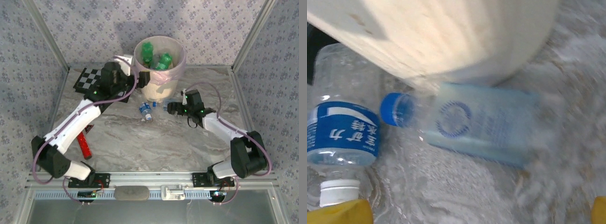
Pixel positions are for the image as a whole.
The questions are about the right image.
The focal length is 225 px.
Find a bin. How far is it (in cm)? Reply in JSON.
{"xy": [438, 27], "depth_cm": 14.4}
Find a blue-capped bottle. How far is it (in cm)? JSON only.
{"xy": [481, 124], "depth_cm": 15.8}
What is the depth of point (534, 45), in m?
0.21
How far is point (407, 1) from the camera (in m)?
0.12
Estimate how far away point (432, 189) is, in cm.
21.5
